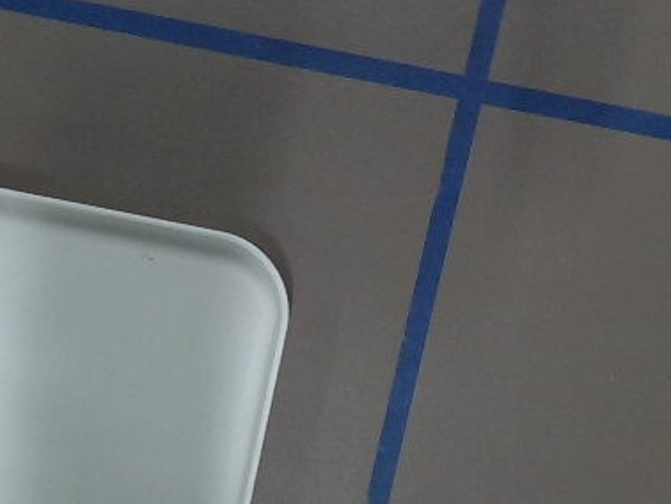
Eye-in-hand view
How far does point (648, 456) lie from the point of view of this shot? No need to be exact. ~34 cm.
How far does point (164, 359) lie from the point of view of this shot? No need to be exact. ~33 cm.
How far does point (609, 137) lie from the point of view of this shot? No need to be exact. ~33 cm.
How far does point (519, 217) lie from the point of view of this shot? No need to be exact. ~33 cm.
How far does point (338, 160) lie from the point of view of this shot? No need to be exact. ~33 cm.
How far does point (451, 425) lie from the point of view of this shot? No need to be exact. ~34 cm.
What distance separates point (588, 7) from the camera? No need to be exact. ~33 cm.
